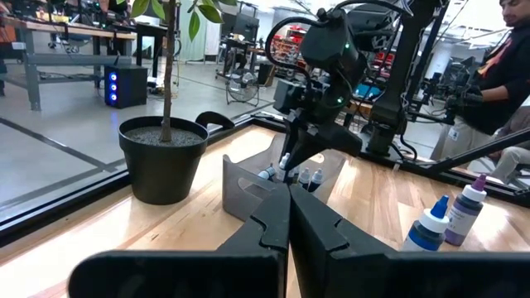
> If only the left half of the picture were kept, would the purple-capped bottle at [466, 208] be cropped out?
yes
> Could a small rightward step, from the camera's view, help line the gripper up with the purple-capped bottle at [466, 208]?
yes
